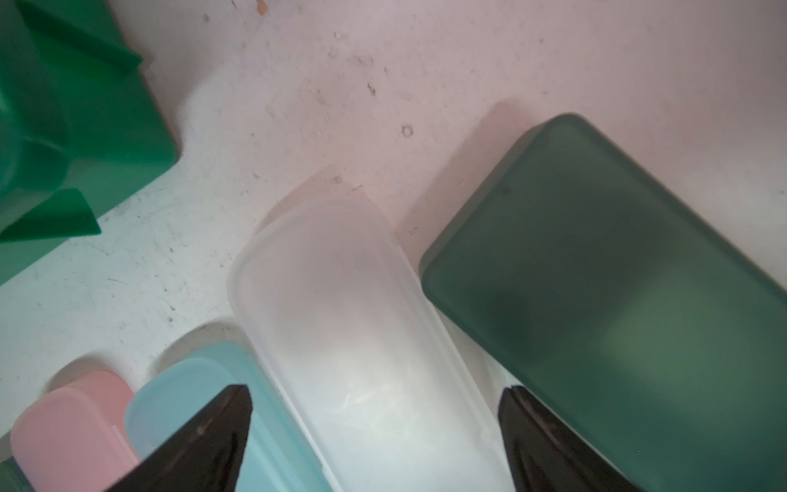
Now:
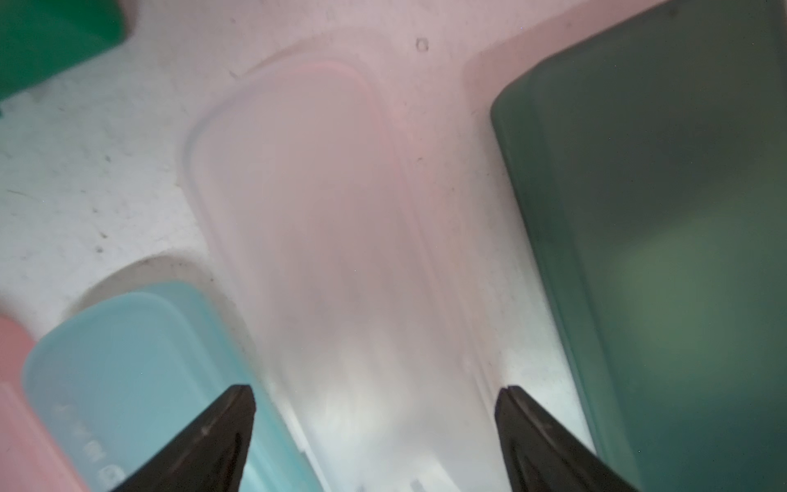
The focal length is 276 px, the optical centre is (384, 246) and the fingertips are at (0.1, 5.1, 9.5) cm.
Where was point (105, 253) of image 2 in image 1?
[174, 322]
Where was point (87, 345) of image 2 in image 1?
[166, 398]
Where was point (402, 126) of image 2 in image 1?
[396, 203]
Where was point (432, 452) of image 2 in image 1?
out of view
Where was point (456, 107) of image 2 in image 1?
[443, 180]
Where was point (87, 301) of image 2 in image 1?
[165, 359]
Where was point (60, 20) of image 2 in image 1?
[133, 164]
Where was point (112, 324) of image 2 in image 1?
[182, 383]
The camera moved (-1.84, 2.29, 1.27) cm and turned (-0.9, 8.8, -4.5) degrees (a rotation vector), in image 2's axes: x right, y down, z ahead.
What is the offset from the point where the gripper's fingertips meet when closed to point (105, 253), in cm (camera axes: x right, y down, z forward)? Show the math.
Match in image 1: (174, 322)
Lens distortion: small, but non-square pixels can throw off triangulation
Depth by eye ≈ 11.5 cm
Right of the camera = (x − centre x) × depth / focal length = (105 − 384) × 11.5 / 276 = -11.6 cm
Down from the camera = (y − centre y) × depth / focal length = (253 − 246) × 11.5 / 276 = 0.3 cm
Offset = (right, down, depth) − fingertips = (-11.6, 0.3, 11.5) − (0.1, 5.1, 9.5) = (-11.7, -4.8, 2.0) cm
If I closed now, would that point be between the fingertips? no
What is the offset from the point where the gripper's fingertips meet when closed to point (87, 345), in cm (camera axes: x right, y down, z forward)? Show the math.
Match in image 1: (166, 398)
Lens distortion: small, but non-square pixels can throw off triangulation
Depth by eye ≈ 10.6 cm
Right of the camera ≈ -11.5 cm
Down from the camera ≈ 3.6 cm
Offset = (right, down, depth) − fingertips = (-11.5, 3.6, 10.6) − (0.1, 5.1, 9.5) = (-11.6, -1.5, 1.1) cm
If I closed now, would that point be between the fingertips? no
